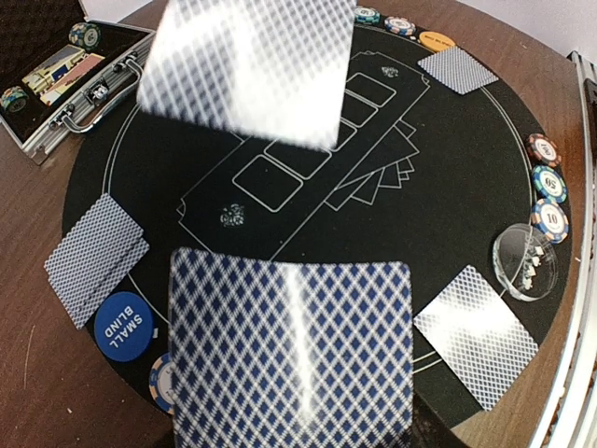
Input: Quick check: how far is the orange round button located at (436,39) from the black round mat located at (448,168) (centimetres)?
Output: Roughly 21.3 centimetres.
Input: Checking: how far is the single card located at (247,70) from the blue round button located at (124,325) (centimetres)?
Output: My estimate is 18.2 centimetres.
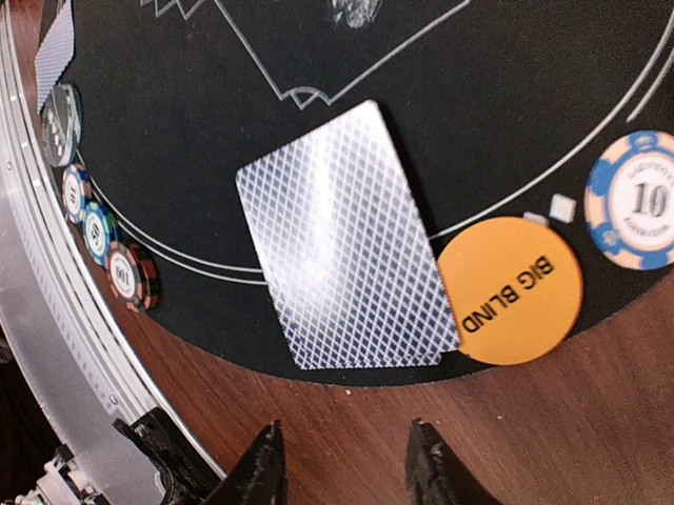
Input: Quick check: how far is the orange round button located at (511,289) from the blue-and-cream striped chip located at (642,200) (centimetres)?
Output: Roughly 4.9 centimetres.
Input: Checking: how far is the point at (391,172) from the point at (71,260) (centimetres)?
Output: My estimate is 26.7 centimetres.
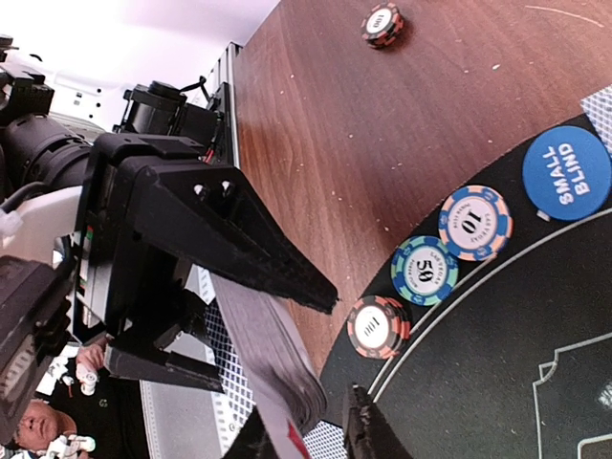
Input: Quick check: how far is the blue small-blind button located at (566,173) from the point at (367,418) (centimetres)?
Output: Roughly 14.4 centimetres.
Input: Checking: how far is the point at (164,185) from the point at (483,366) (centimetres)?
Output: My estimate is 16.9 centimetres.
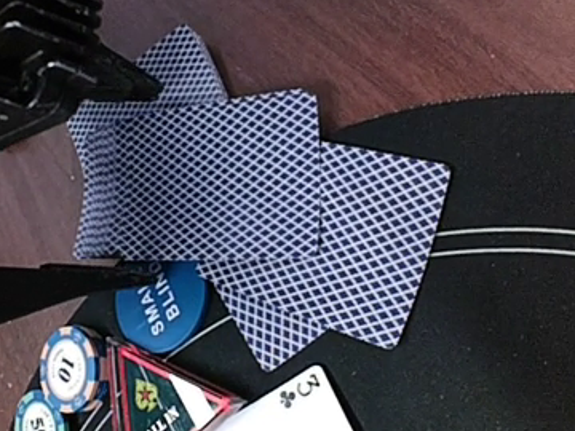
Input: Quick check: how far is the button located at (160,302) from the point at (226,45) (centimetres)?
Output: Roughly 12.0 centimetres.
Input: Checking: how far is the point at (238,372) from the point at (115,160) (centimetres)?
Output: My estimate is 11.6 centimetres.
